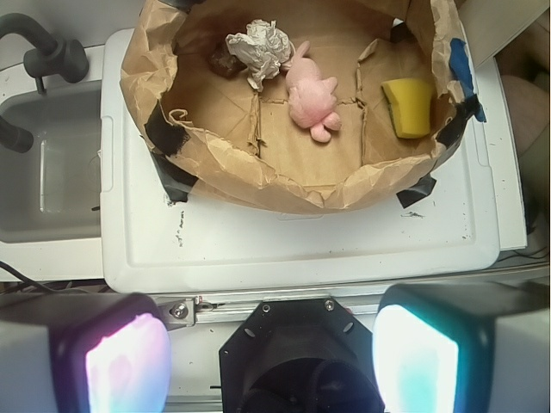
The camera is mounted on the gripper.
The 3D distance between the bin located at <284, 185> and the sink located at <52, 172> comes to twelve inches.
Between the sink located at <52, 172> and the sponge located at <409, 108>, the one lying at greater depth is the sink.
Straight-line distance, the spot at <153, 270> to the sponge located at <409, 108>: twelve inches.
The spot at <437, 57> sits seven inches from the camera.
Comparing the spot at <153, 270> with the bin located at <284, 185>, the object at greater depth is the spot at <153, 270>.
